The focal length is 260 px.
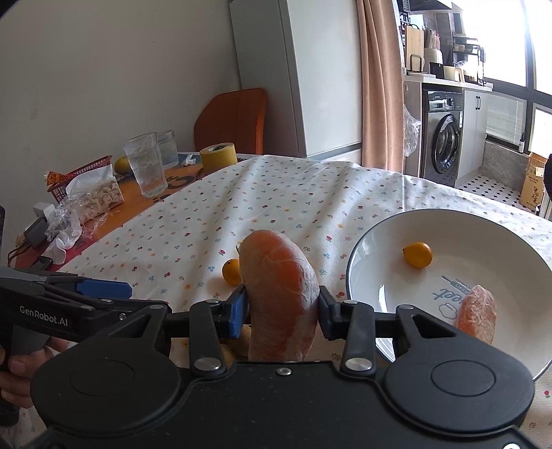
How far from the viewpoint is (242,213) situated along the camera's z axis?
1.155 feet

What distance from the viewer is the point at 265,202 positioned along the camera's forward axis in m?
0.384

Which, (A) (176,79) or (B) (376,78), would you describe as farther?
(A) (176,79)

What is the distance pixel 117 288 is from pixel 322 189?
31.7 centimetres

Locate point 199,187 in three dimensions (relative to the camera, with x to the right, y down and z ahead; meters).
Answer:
(-0.154, -0.075, 0.451)

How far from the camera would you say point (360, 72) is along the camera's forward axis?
0.953m

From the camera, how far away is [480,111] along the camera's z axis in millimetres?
1588

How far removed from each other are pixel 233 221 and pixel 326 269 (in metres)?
0.145

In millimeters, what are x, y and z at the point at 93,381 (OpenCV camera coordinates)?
(-45, 36, 40)

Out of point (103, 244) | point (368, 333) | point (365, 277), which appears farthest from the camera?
point (103, 244)

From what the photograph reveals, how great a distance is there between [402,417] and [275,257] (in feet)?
0.280

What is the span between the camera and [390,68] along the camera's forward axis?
932 millimetres

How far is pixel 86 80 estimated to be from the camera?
0.802 metres

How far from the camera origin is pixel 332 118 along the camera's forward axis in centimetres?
98.8

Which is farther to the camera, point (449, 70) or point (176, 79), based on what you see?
point (449, 70)

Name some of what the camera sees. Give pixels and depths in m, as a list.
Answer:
- small kumquat [417, 255]: 0.216 m
- orange chair [235, 119]: 1.120 m
- large peeled citrus segment [279, 290]: 0.109 m
- white bowl [362, 273]: 0.198 m
- tissue pack [97, 193]: 0.435 m

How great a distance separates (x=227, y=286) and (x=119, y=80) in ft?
4.120

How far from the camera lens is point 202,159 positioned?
20.76 inches
